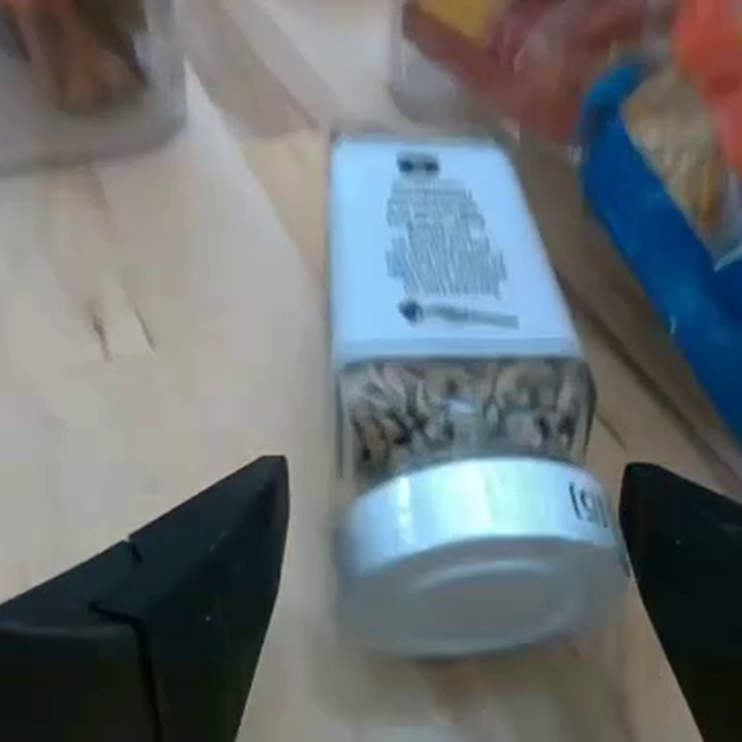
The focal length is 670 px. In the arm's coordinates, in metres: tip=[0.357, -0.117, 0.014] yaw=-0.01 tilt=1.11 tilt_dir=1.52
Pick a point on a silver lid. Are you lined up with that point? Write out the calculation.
Silver lid: pixel (473, 547)
Spot straight below the gripper: (462, 488)
Error right in the picture ~ -0.002 m
Error up in the picture ~ -0.017 m
Picture right, in the arm's axes = (cos(yaw), sin(yaw)) = (cos(-0.01), sin(-0.01)) = (1.000, -0.010)
Picture up, in the arm's axes = (-sin(yaw), cos(yaw)) = (0.010, 1.000)
Move = error right * picture right + error up * picture up = -0.002 * (1.000, -0.010) + (-0.017) * (0.010, 1.000) = (-0.002, -0.017) m
Target = tip + move = (0.357, -0.117) + (-0.002, -0.017) = (0.355, -0.134) m
Distance to move = sqrt((-0.002)**2 + (-0.017)**2) = 0.017 m
Lined up (within 0.02 m)? 0.017 < 0.02, so yes
